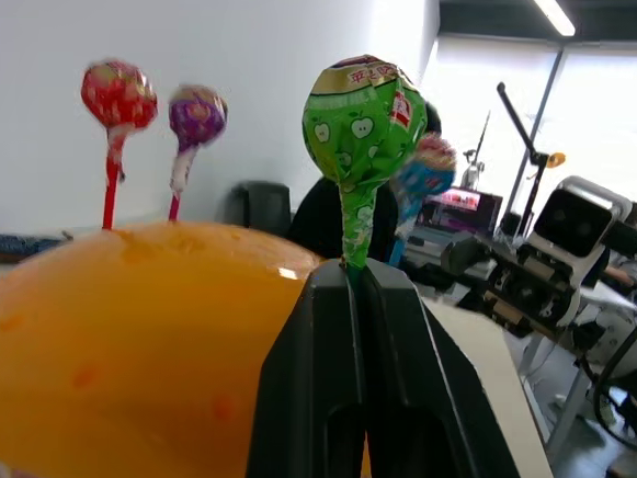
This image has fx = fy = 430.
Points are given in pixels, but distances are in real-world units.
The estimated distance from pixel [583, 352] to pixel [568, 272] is 3 inches.
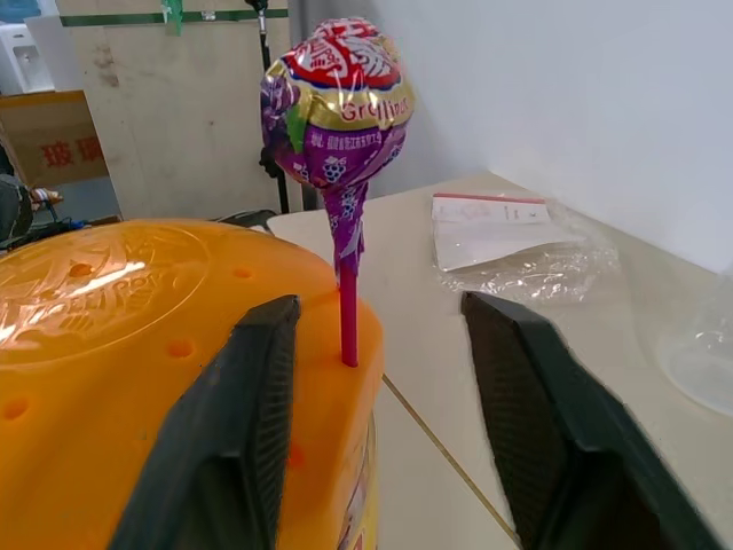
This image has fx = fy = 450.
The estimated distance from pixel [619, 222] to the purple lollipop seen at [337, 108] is 23 inches.
